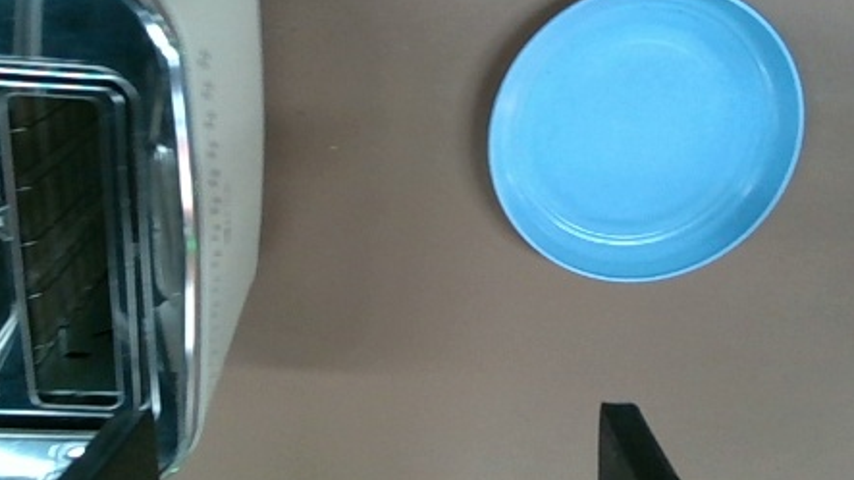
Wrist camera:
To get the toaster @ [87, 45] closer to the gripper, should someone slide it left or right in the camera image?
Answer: right
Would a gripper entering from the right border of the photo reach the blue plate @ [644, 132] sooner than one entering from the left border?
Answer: yes
